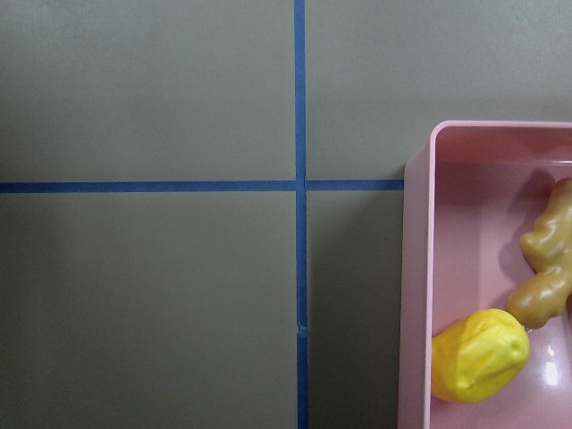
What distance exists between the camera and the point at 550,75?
386mm

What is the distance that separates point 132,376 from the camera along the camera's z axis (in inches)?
15.27

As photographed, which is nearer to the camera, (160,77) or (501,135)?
(501,135)

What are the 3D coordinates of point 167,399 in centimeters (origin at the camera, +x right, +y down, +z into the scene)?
(-11.1, 17.0, 38.7)

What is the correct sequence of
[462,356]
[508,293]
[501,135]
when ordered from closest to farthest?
[501,135]
[462,356]
[508,293]

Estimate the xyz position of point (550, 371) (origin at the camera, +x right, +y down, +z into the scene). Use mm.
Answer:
(240, 141, 377)

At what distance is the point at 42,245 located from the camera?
1.286 feet

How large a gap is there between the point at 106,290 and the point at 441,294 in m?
0.310

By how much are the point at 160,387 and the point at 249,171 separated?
21.8cm

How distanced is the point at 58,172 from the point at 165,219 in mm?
111

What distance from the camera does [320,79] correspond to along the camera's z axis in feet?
1.280

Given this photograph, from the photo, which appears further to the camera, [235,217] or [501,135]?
[235,217]

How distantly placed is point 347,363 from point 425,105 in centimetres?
25.0

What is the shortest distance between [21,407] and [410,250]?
15.25 inches

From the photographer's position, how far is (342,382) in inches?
15.10

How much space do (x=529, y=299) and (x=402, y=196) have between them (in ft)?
0.452

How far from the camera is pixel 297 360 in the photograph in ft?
1.263

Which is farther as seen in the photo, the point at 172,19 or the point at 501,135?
the point at 172,19

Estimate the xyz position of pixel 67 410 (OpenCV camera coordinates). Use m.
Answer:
(-0.206, 0.182, 0.388)

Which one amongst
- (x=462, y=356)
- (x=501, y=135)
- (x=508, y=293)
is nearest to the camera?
(x=501, y=135)

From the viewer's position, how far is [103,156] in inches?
15.45

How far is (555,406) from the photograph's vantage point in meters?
0.376

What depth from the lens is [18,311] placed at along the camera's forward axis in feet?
1.284
